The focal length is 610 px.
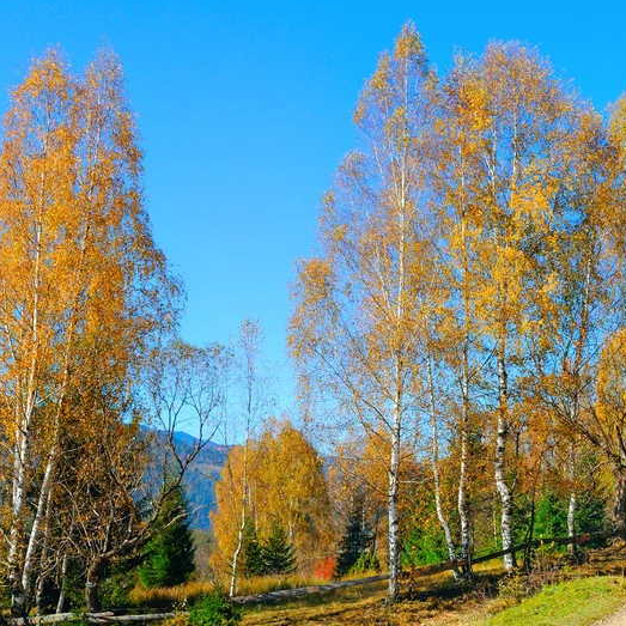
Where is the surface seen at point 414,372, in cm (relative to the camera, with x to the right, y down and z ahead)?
(241, 142, 1456)

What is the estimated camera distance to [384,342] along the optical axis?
48.3 ft

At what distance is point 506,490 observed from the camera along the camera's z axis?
14443 millimetres

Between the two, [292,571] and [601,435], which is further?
[292,571]

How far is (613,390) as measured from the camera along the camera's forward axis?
1722cm

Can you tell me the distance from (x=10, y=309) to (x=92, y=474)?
431 cm

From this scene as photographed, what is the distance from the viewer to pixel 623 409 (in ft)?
53.1

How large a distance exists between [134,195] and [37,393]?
569 centimetres

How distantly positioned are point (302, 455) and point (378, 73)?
76.4 feet

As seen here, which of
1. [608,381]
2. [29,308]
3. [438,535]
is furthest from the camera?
[438,535]

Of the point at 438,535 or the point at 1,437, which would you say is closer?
the point at 1,437

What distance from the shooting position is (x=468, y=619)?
39.6 ft

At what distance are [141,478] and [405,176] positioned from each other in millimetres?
9678

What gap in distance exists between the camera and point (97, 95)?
16684mm

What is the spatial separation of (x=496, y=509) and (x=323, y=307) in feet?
31.3

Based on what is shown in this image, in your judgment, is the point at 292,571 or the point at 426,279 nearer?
the point at 426,279

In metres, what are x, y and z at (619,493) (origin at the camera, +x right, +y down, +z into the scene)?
(8.45, 4.99, 16.99)

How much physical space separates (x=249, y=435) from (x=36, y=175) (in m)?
12.4

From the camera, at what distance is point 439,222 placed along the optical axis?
16560 millimetres

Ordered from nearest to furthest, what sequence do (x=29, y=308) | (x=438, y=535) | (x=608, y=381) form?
(x=29, y=308) < (x=608, y=381) < (x=438, y=535)

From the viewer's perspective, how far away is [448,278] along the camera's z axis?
51.3ft

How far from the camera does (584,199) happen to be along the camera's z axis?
55.0ft

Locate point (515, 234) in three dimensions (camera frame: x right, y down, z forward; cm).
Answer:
(514, -200, 1571)
